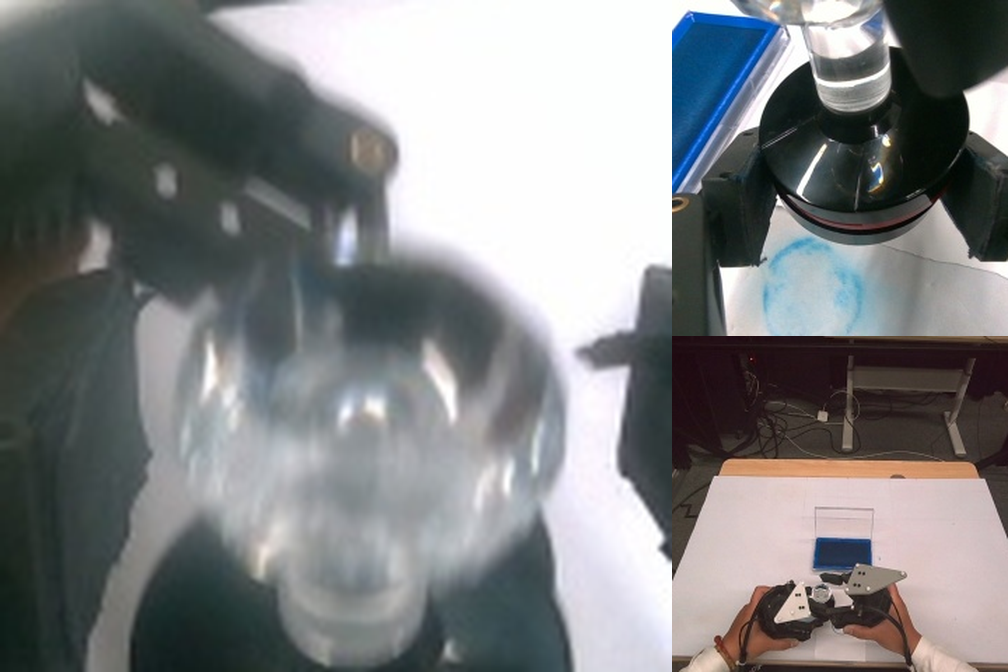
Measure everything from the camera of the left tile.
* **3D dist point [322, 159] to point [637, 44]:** 311 mm.
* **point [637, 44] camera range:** 412 mm.
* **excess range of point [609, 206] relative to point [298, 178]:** 181 mm.
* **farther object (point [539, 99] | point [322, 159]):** Point [539, 99].
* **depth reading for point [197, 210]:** 137 mm.
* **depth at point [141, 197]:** 135 mm.
